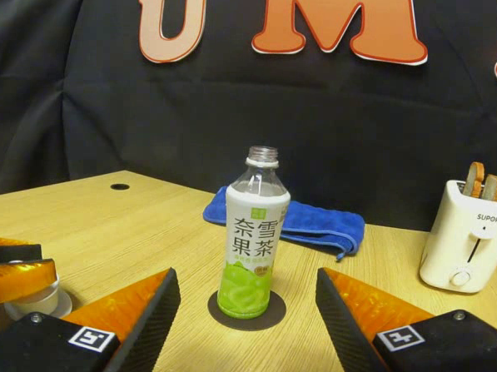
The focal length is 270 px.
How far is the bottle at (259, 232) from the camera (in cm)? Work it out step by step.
True span ≈ 4.8 cm
Opposite edges: (227, 231), (281, 234)
Apparent span = sqrt((281 - 227)^2 + (234 - 231)^2) = 54 px
Distance from the camera = focal length * true span / apparent span = 270 * 4.8 / 54 = 24.0 cm
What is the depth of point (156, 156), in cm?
71.9
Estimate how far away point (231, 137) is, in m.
0.597
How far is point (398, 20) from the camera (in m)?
0.365
